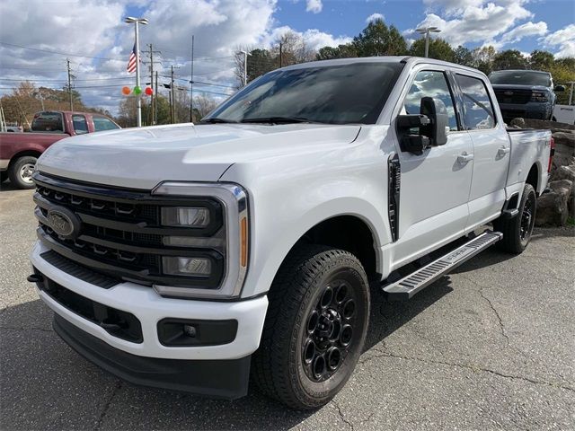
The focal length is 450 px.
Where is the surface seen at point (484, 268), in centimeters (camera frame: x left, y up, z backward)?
(-216, -58, -493)

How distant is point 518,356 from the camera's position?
3.08m

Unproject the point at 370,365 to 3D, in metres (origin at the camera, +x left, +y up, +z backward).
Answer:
(-0.54, -0.98, -2.94)

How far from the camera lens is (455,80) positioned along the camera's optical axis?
3.96 m

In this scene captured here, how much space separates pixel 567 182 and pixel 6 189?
11.2 m

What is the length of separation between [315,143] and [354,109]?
2.32 ft

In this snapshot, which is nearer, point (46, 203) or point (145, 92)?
point (46, 203)

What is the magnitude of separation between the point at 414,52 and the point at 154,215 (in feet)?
177

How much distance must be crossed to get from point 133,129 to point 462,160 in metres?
2.49

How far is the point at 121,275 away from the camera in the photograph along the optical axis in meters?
2.05

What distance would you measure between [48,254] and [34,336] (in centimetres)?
102

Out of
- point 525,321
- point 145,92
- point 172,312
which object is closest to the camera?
point 172,312

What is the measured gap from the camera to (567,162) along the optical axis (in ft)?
27.8

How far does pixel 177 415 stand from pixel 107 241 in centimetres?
103

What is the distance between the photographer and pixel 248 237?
1.88m

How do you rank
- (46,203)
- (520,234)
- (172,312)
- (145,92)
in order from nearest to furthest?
(172,312), (46,203), (520,234), (145,92)

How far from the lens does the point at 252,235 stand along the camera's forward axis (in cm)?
189

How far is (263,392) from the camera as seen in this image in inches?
90.5

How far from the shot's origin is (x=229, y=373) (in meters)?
2.03

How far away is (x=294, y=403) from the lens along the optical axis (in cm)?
228

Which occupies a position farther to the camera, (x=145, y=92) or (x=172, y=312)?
(x=145, y=92)

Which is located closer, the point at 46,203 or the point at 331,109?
the point at 46,203

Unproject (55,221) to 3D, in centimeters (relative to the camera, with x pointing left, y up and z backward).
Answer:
(120, -3, -233)
